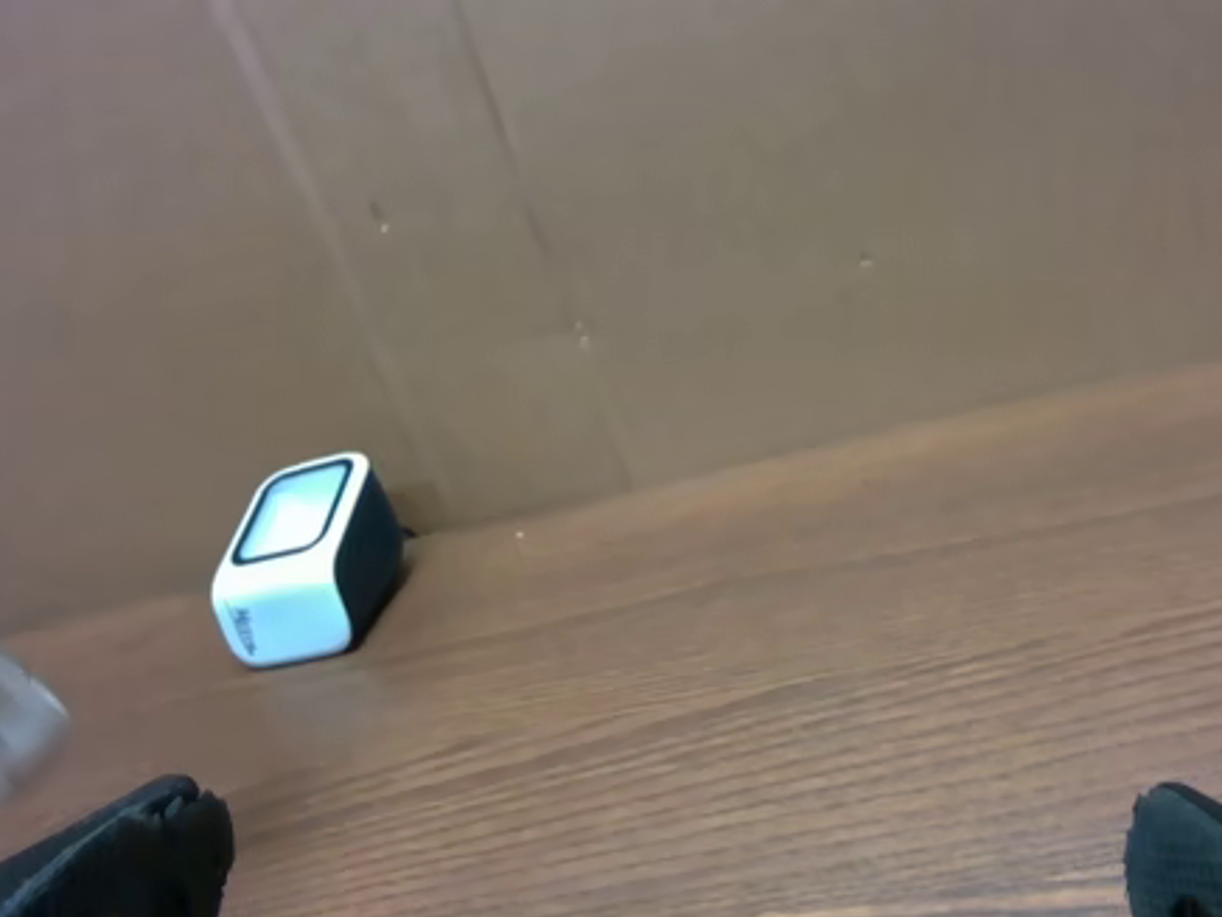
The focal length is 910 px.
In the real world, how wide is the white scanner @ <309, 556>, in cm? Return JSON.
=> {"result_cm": 12.7}
